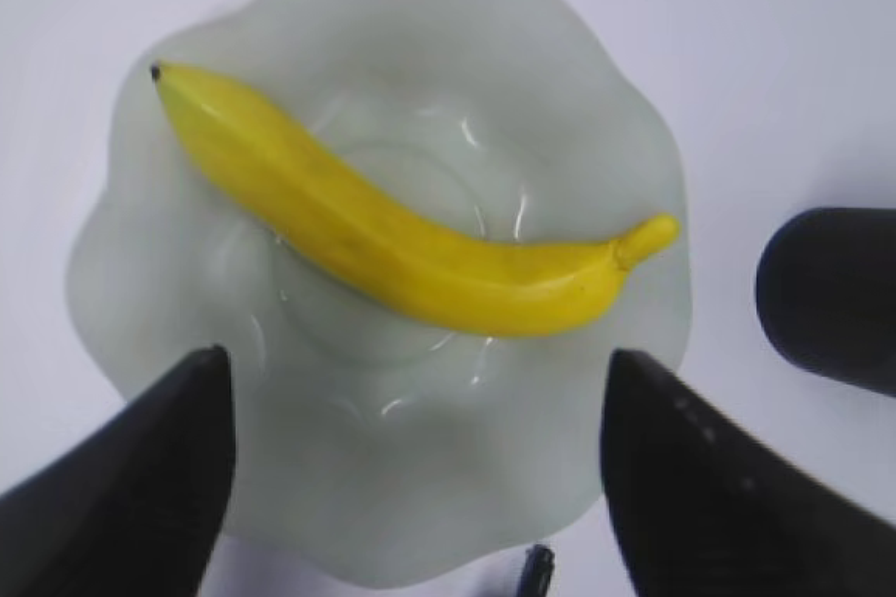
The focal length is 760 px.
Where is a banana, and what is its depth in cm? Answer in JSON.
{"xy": [386, 236], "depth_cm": 28.4}
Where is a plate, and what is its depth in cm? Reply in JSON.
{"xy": [555, 89], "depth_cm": 28.9}
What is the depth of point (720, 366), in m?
0.352
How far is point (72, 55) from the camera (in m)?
0.291
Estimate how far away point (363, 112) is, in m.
0.311
